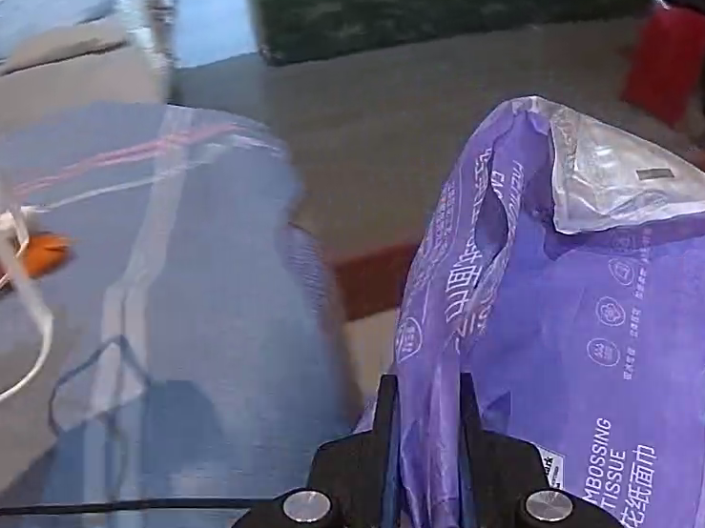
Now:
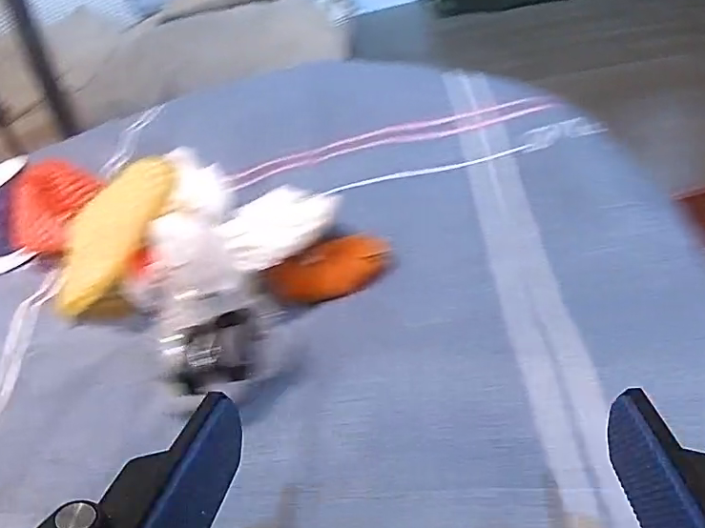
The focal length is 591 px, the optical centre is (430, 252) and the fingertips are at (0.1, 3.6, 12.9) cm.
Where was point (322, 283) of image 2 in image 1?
[20, 270]
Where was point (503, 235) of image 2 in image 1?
[149, 231]
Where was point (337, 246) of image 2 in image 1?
[35, 241]
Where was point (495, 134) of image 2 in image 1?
[179, 153]
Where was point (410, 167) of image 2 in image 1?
[115, 183]
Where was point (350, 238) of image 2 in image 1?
[46, 236]
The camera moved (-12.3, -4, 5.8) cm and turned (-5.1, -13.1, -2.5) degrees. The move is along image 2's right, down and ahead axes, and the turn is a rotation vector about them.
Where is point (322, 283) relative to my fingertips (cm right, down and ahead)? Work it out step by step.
Same point in image 1: (20, 270)
Lens distortion: too large to triangulate
Depth by eye ≈ 27.9 cm
Right of the camera = (x - centre x) · depth / focal length = (322 - 430) · 27.9 / 591 = -5.1 cm
Down from the camera = (y - centre y) · depth / focal length = (283 - 252) · 27.9 / 591 = 1.5 cm
Offset = (right, down, depth) - fingertips = (-5.1, 1.5, 27.9) - (0.1, 3.6, 12.9) = (-5.2, -2.1, 15.0) cm
Between the fingers? no
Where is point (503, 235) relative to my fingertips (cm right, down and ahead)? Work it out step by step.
Same point in image 1: (149, 231)
Lens distortion: too large to triangulate
Depth by eye ≈ 28.8 cm
Right of the camera = (x - centre x) · depth / focal length = (503 - 430) · 28.8 / 591 = 3.6 cm
Down from the camera = (y - centre y) · depth / focal length = (235 - 252) · 28.8 / 591 = -0.8 cm
Offset = (right, down, depth) - fingertips = (3.6, -0.8, 28.8) - (0.1, 3.6, 12.9) = (3.5, -4.4, 15.9) cm
Between the fingers? no
